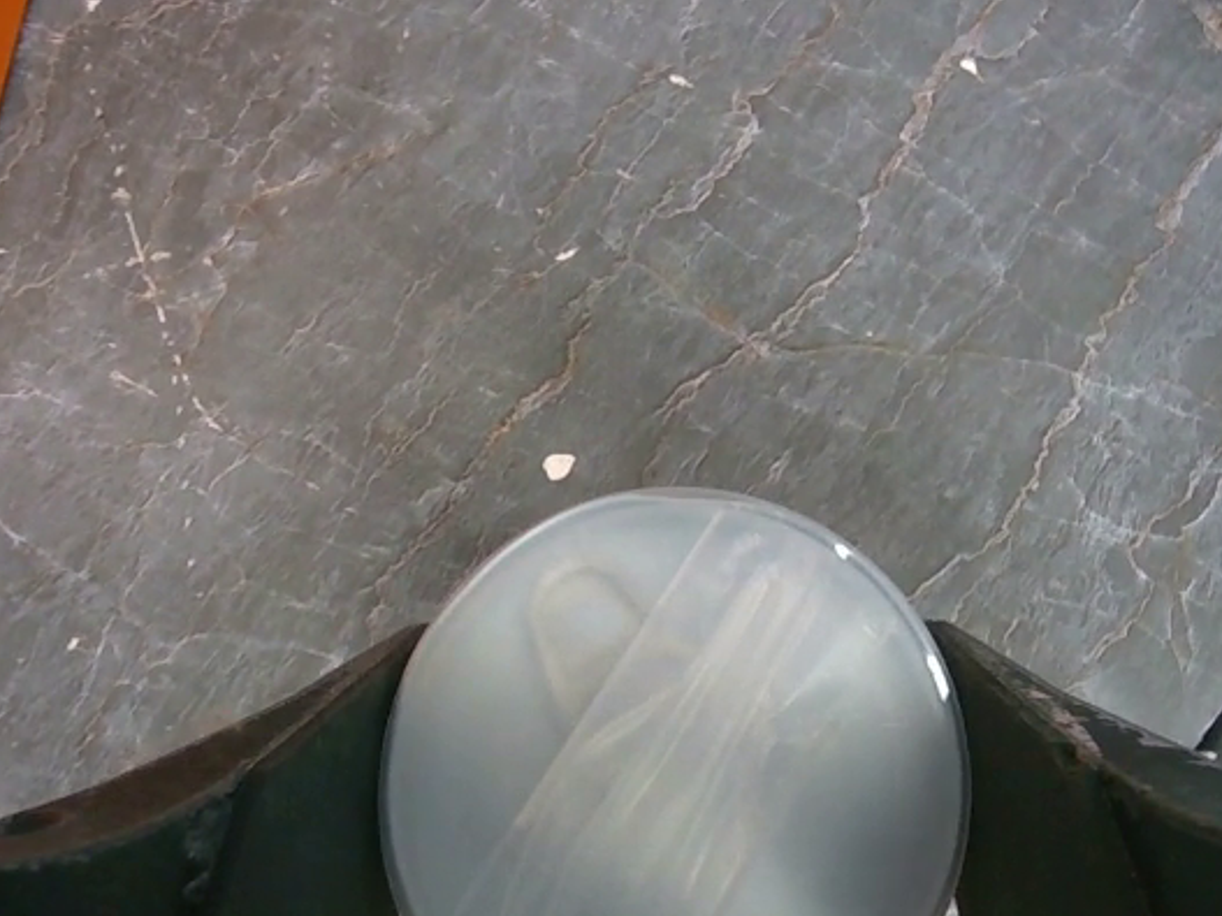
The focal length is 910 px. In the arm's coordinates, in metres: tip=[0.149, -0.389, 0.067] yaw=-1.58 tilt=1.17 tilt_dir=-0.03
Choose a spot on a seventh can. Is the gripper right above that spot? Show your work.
Seventh can: pixel (673, 822)
Spot straight below the gripper: (676, 644)
Gap right in the picture: about -0.002 m
Gap up in the picture: about -0.027 m
Picture right, in the arm's axes = (cos(yaw), sin(yaw)) = (cos(-1.58), sin(-1.58)) = (-0.009, -1.000)
Picture up, in the arm's axes = (-sin(yaw), cos(yaw)) = (1.000, -0.009)
Move = gap right * picture right + gap up * picture up = -0.002 * (-0.009, -1.000) + (-0.027) * (1.000, -0.009) = (-0.027, 0.002) m
New position = tip + move = (0.149, -0.389) + (-0.027, 0.002) = (0.122, -0.387) m
Distance to move = sqrt((-0.027)^2 + 0.002^2) = 0.027 m
Lined up (within 0.02 m)? 0.027 >= 0.02, so no
